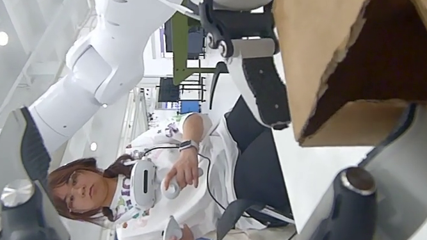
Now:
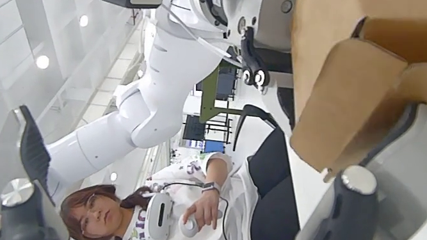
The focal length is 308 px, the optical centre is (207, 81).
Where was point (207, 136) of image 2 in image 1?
[182, 96]
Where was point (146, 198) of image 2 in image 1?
[129, 166]
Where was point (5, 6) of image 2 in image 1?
out of view
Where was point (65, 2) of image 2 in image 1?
out of view
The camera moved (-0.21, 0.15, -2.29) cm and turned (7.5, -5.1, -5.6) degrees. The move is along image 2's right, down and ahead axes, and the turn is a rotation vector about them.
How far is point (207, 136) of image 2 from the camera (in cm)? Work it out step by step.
Match in image 1: (182, 96)
Lens distortion: small
With the camera's turn undone = (182, 96) rotated by (-7.5, 5.1, 5.6) degrees = (206, 136)
Parallax in x = 206 − 207 = -1 px, too small to triangulate
Depth by eye ≈ 550.1 cm
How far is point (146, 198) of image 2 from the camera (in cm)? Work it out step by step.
Match in image 1: (129, 166)
Lens distortion: small
With the camera's turn undone = (129, 166) rotated by (-7.5, 5.1, 5.6) degrees = (145, 202)
Parallax in y = 202 − 198 = 4 px, too small to triangulate
Depth by eye ≈ 103.1 cm
